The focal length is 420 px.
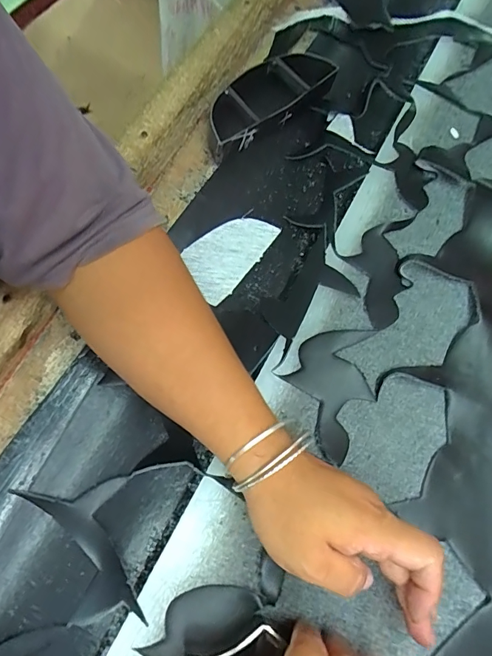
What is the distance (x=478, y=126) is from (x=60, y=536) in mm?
576

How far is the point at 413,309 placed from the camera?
1.232 ft

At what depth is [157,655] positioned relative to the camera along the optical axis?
10.70 inches

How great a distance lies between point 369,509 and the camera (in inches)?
9.76

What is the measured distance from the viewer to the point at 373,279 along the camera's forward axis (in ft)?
1.260

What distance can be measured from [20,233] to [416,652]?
1.212 ft

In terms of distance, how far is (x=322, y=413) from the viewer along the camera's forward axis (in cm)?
33.8

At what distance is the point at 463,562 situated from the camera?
302 mm

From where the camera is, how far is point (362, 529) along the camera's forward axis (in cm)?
24.1

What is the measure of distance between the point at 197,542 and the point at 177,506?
4.4 centimetres

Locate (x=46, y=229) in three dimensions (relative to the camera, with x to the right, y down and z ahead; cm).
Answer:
(-11.5, -5.7, 23.9)

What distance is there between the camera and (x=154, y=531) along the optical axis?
1.076ft

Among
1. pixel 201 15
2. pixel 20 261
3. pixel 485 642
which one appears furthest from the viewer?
pixel 201 15

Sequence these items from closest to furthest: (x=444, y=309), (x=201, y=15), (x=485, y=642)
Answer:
1. (x=485, y=642)
2. (x=444, y=309)
3. (x=201, y=15)

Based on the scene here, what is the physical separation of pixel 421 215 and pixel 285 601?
0.356 metres

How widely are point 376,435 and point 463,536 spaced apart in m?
0.092

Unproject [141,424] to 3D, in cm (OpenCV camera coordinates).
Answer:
(-8.9, 8.3, 35.7)

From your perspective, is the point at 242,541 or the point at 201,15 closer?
the point at 242,541

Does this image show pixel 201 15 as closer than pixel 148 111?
No

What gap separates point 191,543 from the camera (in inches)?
11.76

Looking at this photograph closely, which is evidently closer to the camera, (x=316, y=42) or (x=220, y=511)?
(x=220, y=511)

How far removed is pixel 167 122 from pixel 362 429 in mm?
344

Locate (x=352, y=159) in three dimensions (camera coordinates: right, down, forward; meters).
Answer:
(0.117, -0.186, 0.457)
